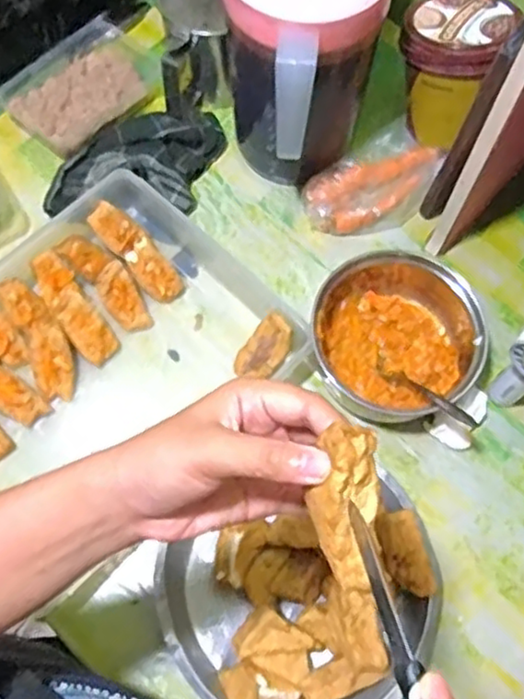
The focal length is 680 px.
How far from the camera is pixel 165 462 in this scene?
0.305 m

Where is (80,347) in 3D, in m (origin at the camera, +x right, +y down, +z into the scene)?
(-0.184, -0.003, 0.687)

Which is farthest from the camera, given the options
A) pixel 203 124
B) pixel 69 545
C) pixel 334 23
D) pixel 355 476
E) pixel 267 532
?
pixel 203 124

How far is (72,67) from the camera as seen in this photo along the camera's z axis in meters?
0.823

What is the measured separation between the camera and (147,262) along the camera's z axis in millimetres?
691

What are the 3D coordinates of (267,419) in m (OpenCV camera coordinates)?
(0.003, 0.034, 0.326)

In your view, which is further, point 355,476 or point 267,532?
point 267,532

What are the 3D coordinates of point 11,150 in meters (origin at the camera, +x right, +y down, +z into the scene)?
(-0.303, -0.242, 0.816)

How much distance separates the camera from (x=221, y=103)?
823 mm

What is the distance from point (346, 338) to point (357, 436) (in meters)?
0.438

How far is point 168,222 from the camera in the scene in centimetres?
75.1

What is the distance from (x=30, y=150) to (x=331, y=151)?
366mm

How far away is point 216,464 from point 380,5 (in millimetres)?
464

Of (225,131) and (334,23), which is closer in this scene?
(334,23)

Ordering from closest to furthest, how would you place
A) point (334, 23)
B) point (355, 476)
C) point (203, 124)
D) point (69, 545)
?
1. point (355, 476)
2. point (69, 545)
3. point (334, 23)
4. point (203, 124)

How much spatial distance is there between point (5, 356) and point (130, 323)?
0.127m

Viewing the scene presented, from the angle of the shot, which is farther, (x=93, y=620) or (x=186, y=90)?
(x=186, y=90)

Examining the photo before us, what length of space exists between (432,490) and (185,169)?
444 millimetres

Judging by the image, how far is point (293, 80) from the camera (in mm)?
572

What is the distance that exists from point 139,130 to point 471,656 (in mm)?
648

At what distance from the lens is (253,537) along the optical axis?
0.614m

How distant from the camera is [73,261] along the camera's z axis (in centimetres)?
69.2

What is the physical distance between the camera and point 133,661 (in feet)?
1.992
